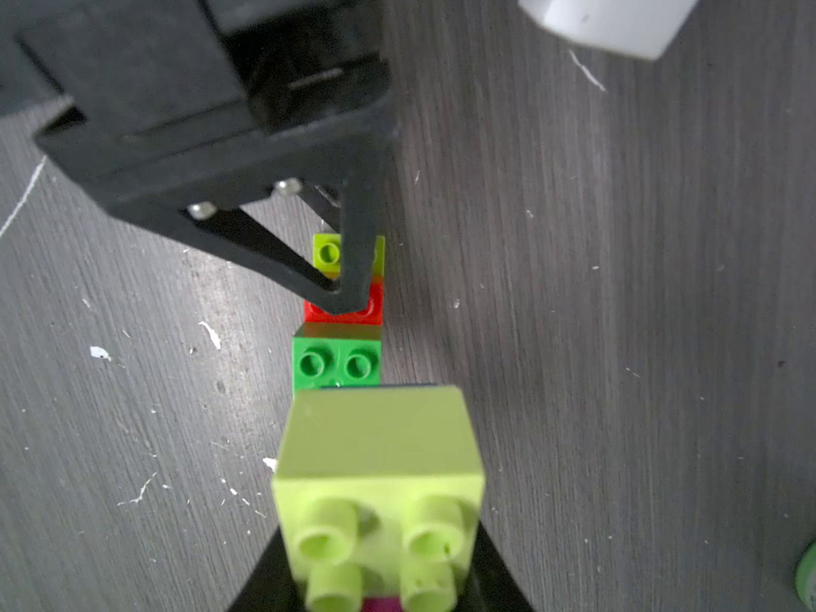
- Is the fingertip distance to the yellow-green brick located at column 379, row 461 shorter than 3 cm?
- Nope.
